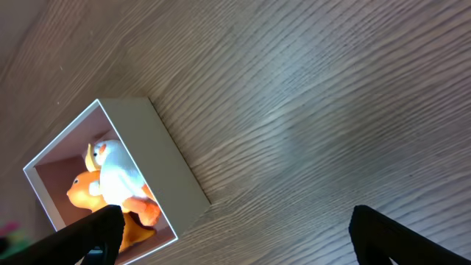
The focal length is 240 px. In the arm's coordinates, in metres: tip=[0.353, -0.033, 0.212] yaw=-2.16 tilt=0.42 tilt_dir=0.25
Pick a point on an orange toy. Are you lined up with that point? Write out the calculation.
Orange toy: at (136, 234)
Where the gripper would land: (289, 134)
Error right in the picture: about -0.218 m
Error up in the picture: about -0.161 m
Picture right, in the arm's axes = (cos(yaw), sin(yaw)) = (cos(-2.16), sin(-2.16)) = (-0.556, -0.831)
Picture up, in the arm's axes = (-sin(yaw), cos(yaw)) = (0.831, -0.556)
Move = error right * picture right + error up * picture up = -0.218 * (-0.556, -0.831) + (-0.161) * (0.831, -0.556) = (-0.013, 0.271) m
Goal = tip + move = (0.353, -0.033) + (-0.013, 0.271) = (0.340, 0.238) m
Length of the move = sqrt((-0.013)^2 + 0.271^2) = 0.271 m
Lined up (within 0.02 m)? 0.271 >= 0.02, so no
